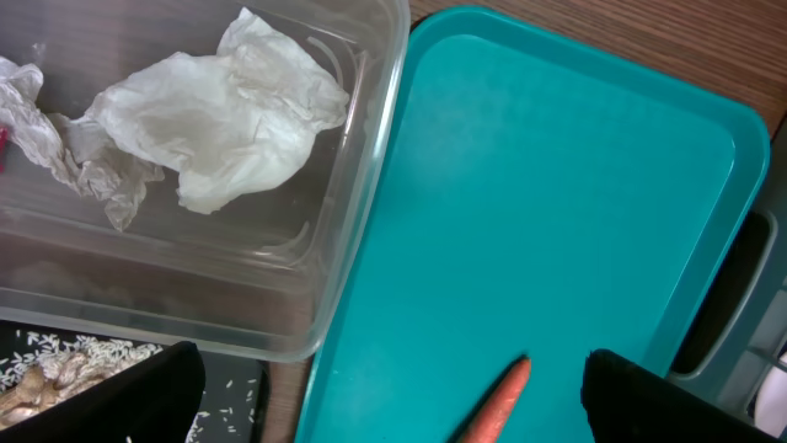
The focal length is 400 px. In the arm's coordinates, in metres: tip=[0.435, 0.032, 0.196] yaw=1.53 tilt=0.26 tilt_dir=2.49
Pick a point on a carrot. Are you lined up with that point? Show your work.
Carrot: at (509, 388)
Spot straight below the gripper: (361, 243)
Offset right in the picture ~ 0.125 m
Offset up in the picture ~ -0.154 m
Picture right, in the arm's axes = (cos(yaw), sin(yaw)) = (cos(1.53), sin(1.53)) = (0.041, 0.999)
Picture up, in the arm's axes = (-sin(yaw), cos(yaw)) = (-0.999, 0.041)
Move = offset right * picture right + offset up * picture up = 0.125 * (0.041, 0.999) + (-0.154) * (-0.999, 0.041) = (0.159, 0.119) m
Target = tip + move = (0.435, 0.032) + (0.159, 0.119) = (0.594, 0.151) m
Distance to move = sqrt(0.159**2 + 0.119**2) = 0.199 m
Lined up (within 0.02 m)? 0.199 >= 0.02, so no
